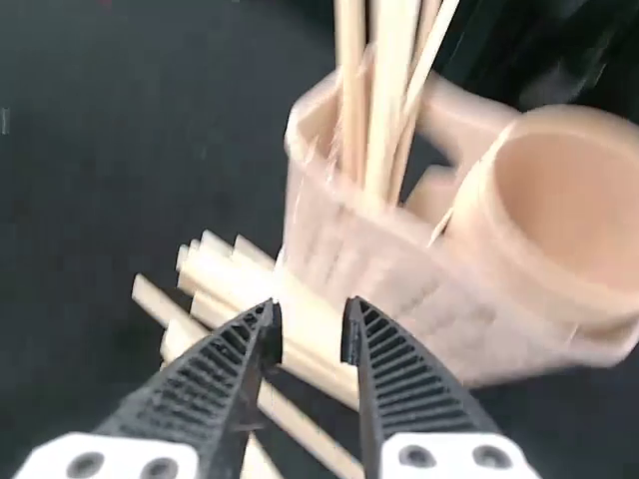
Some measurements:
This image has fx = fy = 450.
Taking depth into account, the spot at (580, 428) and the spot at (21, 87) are 456 millimetres apart.
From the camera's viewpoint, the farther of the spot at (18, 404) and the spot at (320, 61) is the spot at (320, 61).
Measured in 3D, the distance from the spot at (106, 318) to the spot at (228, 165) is 131 millimetres.
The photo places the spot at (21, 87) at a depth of 340 millimetres.
